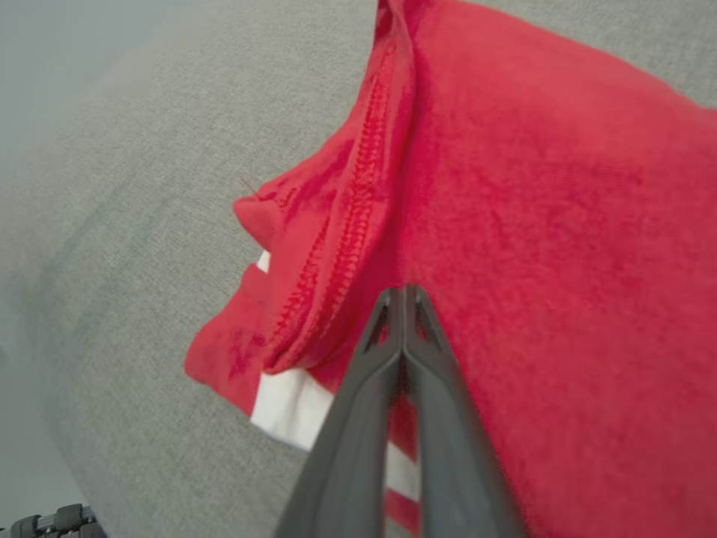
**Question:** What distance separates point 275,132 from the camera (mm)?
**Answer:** ~199 mm

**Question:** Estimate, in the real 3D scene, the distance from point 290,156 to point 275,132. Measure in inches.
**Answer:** ~1.0 in

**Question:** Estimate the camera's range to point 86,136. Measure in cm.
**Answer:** ~29.1 cm

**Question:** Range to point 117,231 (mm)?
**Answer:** ~211 mm

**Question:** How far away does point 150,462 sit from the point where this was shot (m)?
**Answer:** ~0.142 m

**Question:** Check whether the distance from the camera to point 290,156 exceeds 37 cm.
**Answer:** no

